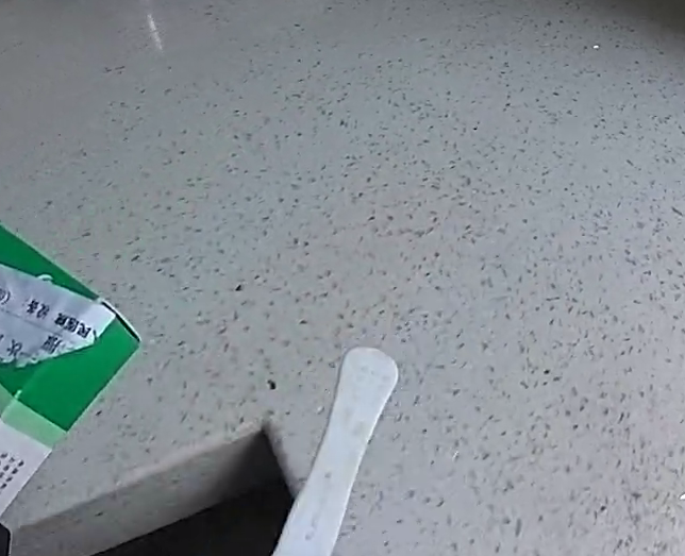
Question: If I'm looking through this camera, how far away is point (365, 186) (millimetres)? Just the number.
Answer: 272

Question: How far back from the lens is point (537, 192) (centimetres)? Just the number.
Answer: 26.2

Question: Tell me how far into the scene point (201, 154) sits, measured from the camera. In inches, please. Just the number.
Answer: 11.7

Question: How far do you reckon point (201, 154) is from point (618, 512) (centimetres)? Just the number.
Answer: 23.1

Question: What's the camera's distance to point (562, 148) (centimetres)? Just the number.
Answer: 27.9

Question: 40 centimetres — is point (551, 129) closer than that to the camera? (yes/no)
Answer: Yes

